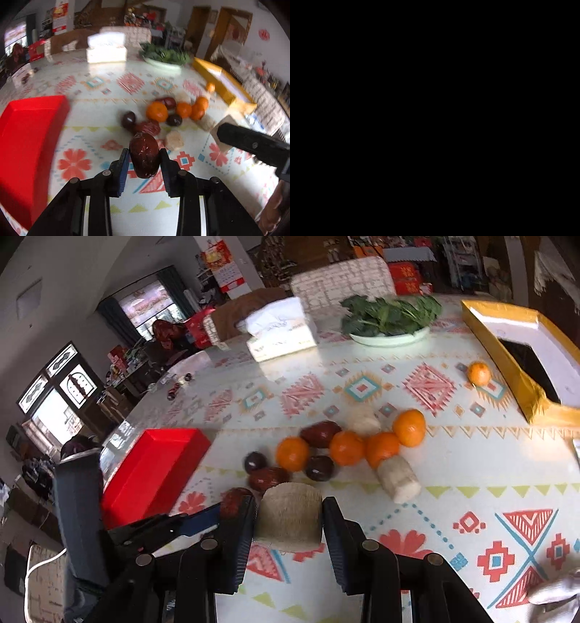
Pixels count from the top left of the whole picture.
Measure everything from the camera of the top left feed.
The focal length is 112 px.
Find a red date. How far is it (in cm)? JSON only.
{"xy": [144, 154], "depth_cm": 10.2}
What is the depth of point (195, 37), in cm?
240.7
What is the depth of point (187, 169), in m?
0.148
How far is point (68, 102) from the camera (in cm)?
16.8
